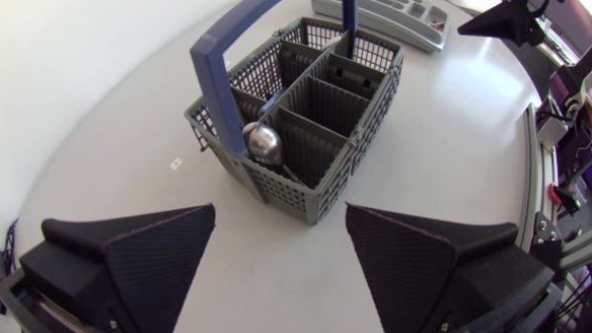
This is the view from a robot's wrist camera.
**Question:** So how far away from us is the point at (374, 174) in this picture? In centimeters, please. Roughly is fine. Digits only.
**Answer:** 29

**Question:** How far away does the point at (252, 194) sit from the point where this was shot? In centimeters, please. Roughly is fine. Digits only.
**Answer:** 27

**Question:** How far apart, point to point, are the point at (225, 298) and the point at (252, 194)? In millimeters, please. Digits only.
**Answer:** 131

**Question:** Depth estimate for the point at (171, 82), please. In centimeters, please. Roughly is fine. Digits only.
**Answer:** 41

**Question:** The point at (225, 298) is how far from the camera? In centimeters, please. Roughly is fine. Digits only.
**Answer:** 22

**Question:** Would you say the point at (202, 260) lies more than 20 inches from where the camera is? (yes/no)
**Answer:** no

